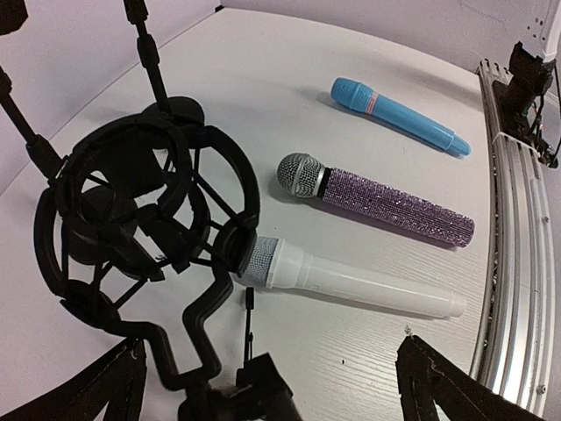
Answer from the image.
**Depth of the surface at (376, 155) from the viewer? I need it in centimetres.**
about 39.2 centimetres

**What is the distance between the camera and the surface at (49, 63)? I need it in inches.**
about 15.3 inches

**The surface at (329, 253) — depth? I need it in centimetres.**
about 31.3 centimetres

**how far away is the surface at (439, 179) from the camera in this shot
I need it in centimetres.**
about 36.9 centimetres

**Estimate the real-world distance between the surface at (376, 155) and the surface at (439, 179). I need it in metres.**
about 0.097 metres

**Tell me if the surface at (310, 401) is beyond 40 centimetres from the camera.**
nope

